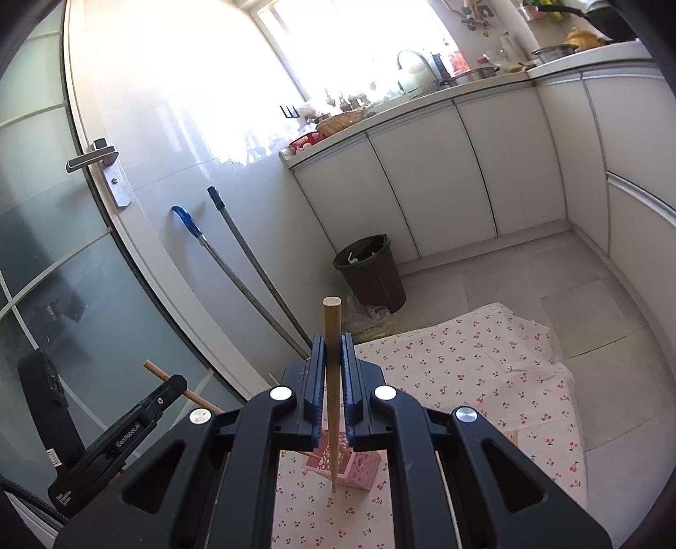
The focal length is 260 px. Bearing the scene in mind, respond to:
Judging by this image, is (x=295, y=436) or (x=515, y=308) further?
(x=515, y=308)

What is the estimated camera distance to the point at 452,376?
429mm

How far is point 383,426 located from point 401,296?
3.627 feet

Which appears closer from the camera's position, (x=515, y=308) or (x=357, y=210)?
(x=515, y=308)

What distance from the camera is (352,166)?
1.080 m

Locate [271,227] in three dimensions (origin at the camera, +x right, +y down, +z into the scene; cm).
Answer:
(-23.9, -19.6, 96.7)

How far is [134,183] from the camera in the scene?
1.634 ft

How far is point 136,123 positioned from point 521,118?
1386mm

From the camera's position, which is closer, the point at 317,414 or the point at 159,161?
the point at 317,414

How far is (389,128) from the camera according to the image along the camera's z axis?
0.935 meters

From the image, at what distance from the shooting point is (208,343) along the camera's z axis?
50.5cm

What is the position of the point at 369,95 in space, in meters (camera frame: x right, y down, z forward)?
(0.229, -1.165, 1.347)

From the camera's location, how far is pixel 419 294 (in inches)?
45.39

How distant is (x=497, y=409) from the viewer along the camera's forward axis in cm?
32.2

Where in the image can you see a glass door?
(63,274)

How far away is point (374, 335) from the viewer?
1035 millimetres

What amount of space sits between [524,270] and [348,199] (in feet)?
2.833

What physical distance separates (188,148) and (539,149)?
135.3 cm
